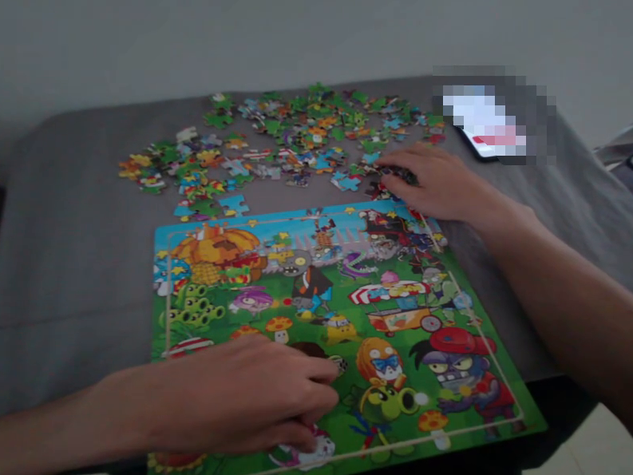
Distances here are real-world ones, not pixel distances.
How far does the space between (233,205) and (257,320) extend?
6.64 inches

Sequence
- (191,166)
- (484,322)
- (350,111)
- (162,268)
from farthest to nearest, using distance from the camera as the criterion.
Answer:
(350,111) → (191,166) → (162,268) → (484,322)

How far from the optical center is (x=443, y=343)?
0.207 meters

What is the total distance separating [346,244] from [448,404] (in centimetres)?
20.2

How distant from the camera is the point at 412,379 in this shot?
0.634 feet

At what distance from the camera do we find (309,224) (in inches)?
11.11

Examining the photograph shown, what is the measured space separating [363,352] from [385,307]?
5.6 centimetres

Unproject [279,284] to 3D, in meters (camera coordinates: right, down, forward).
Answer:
(-0.036, 0.061, 0.244)

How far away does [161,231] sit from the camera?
0.912 ft

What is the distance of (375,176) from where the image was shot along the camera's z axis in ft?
1.047

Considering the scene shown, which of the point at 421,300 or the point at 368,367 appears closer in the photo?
the point at 368,367

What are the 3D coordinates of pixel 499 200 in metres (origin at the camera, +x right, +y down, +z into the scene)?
(0.158, -0.042, 0.218)

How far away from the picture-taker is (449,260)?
25.5cm

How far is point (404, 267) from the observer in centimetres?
25.1

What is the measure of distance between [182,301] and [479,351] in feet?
0.896

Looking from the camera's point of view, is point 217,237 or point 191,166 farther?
point 191,166

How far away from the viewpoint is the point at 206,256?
0.856ft

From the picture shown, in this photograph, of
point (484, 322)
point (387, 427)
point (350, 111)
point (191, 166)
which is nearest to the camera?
point (387, 427)

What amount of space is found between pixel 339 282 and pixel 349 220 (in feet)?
0.306

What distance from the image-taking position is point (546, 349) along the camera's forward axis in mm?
198

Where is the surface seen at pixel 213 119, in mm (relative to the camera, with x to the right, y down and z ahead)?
(-129, -198, 355)

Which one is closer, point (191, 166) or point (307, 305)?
point (307, 305)

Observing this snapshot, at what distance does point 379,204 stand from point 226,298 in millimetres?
209
